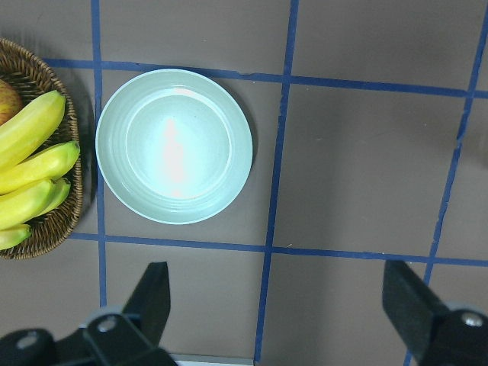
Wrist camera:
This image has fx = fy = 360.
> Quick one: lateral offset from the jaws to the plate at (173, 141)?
11.9cm left
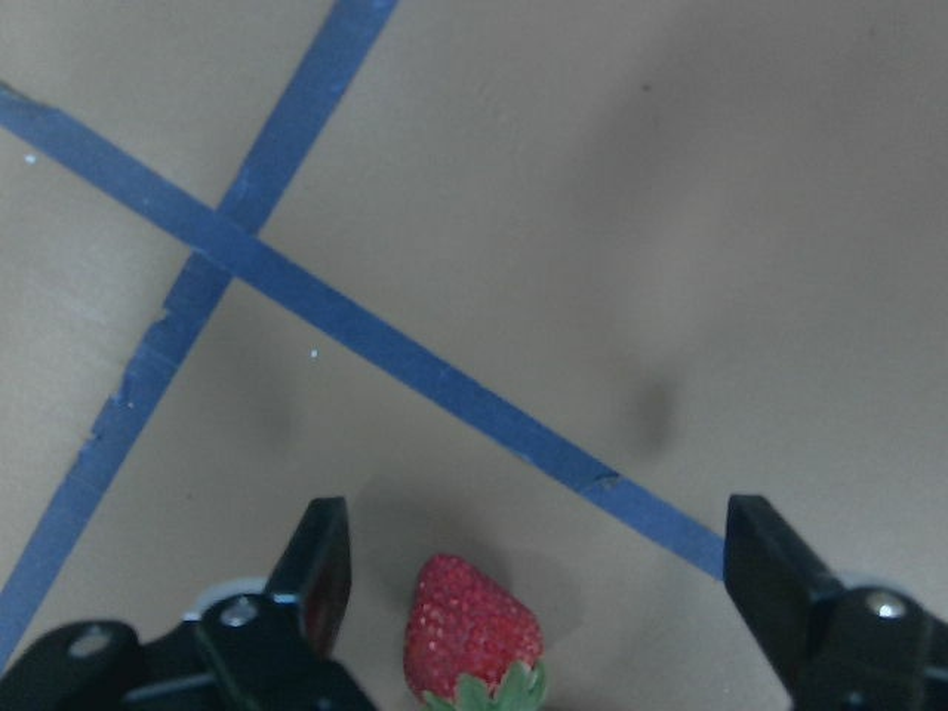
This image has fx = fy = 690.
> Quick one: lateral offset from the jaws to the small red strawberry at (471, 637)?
1.4cm left
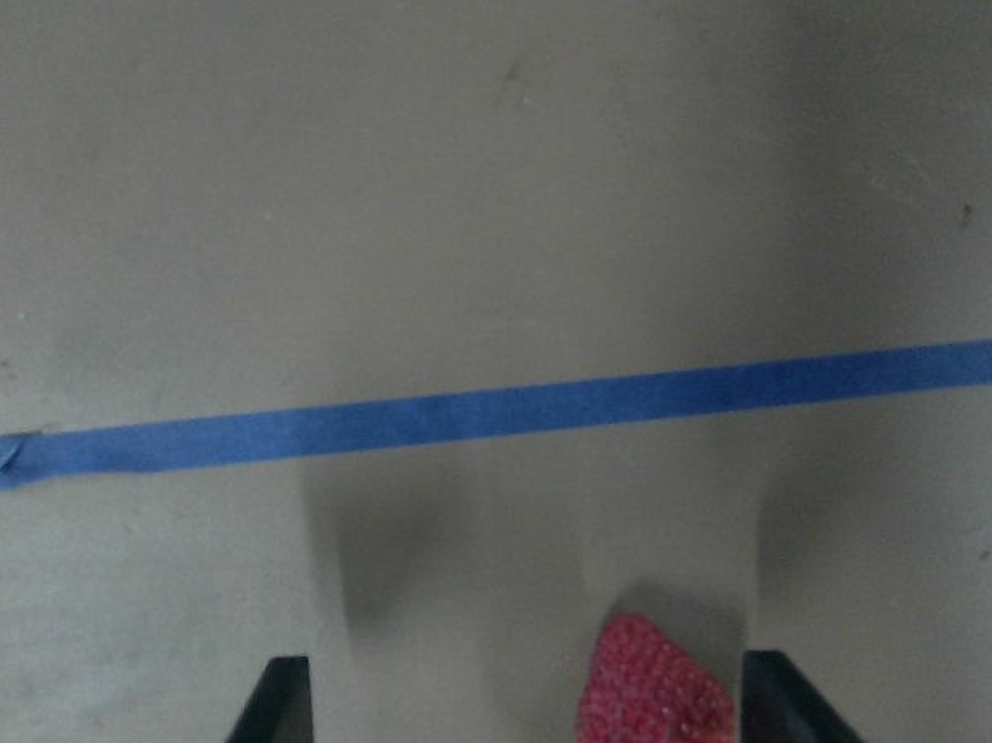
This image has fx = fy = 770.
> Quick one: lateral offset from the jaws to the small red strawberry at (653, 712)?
2.5cm right
